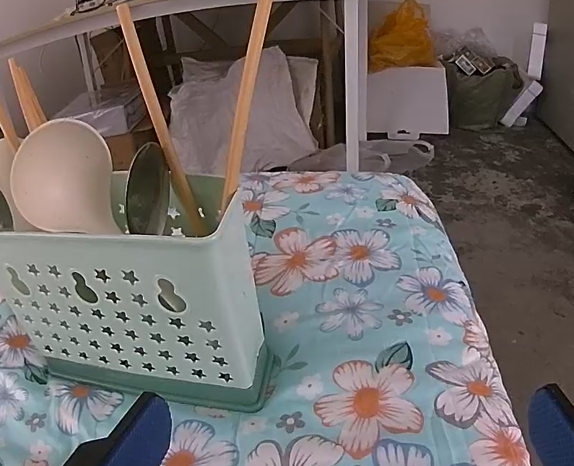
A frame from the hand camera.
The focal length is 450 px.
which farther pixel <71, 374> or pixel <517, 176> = Pixel <517, 176>
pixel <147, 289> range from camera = 0.228 m
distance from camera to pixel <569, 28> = 1.531 m
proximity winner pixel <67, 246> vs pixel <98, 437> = Pixel <67, 246>
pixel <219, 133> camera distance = 1.545 m
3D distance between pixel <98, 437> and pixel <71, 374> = 0.065 m
